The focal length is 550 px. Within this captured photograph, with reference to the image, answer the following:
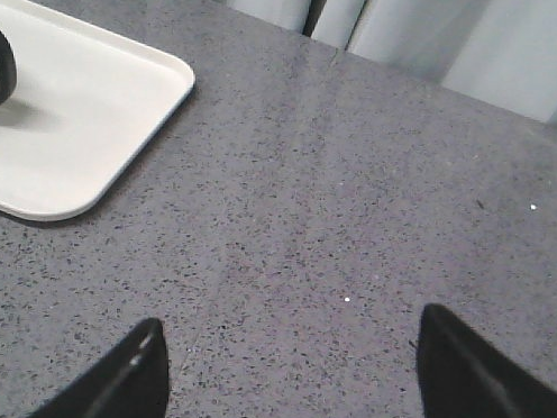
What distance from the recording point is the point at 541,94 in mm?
592

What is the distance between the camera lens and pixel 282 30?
0.604 m

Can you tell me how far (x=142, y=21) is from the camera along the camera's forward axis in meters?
0.546

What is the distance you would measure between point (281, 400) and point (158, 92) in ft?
0.917

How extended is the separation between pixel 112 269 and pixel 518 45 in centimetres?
47.5

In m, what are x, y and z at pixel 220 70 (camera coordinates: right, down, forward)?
(-0.054, -0.130, 0.517)

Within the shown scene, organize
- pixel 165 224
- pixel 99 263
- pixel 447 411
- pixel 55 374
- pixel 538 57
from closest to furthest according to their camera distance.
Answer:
pixel 447 411 < pixel 55 374 < pixel 99 263 < pixel 165 224 < pixel 538 57

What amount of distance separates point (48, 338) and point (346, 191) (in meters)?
0.238

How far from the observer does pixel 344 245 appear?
0.390 metres

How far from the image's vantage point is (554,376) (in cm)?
35.1

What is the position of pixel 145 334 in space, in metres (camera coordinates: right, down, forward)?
(-0.025, 0.023, 0.104)

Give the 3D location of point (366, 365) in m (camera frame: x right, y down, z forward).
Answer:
(0.051, 0.091, 0.323)

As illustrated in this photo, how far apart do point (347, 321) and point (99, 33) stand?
33.5cm

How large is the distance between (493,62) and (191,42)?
32.4 cm

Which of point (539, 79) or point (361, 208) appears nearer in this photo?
point (361, 208)

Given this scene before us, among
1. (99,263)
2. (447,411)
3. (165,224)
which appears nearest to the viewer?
(447,411)

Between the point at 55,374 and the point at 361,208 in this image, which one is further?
the point at 361,208

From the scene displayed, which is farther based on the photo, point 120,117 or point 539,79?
point 539,79

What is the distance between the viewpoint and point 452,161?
503 mm

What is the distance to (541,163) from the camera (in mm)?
538

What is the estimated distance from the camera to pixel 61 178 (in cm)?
36.7

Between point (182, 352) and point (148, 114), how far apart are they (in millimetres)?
212

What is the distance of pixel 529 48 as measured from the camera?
0.574 m
